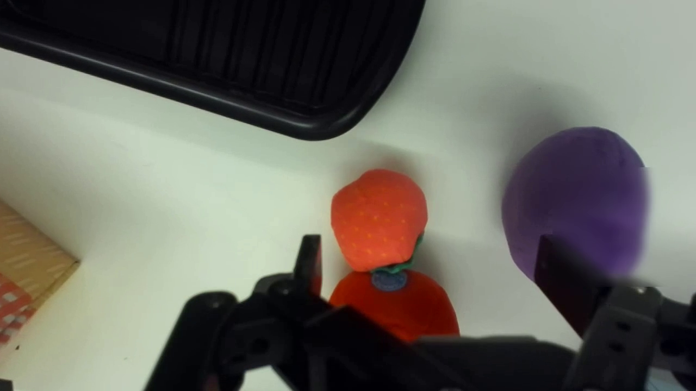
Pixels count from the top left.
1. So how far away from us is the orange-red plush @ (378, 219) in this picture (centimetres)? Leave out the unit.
21.0
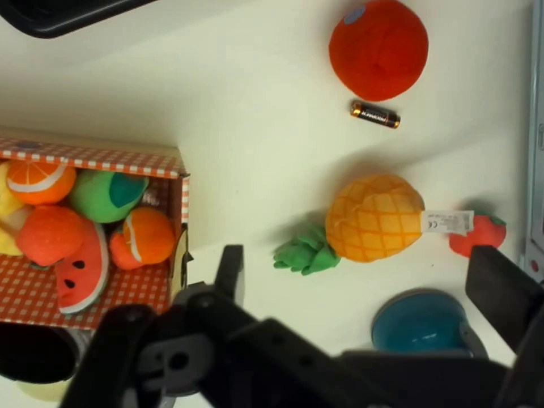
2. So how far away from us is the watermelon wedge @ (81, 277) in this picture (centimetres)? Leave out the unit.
40.9
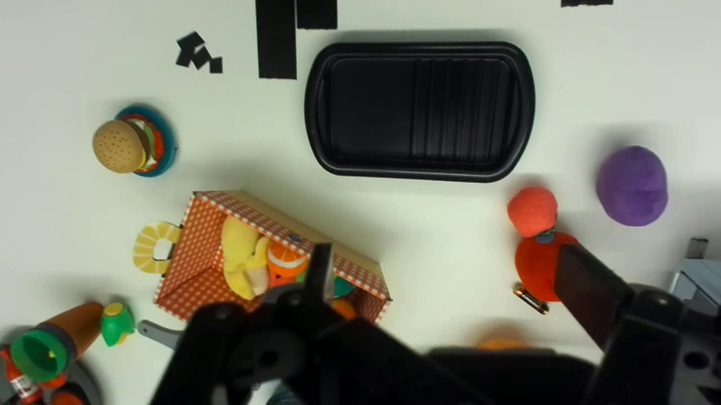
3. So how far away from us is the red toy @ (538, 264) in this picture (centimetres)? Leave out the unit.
46.3
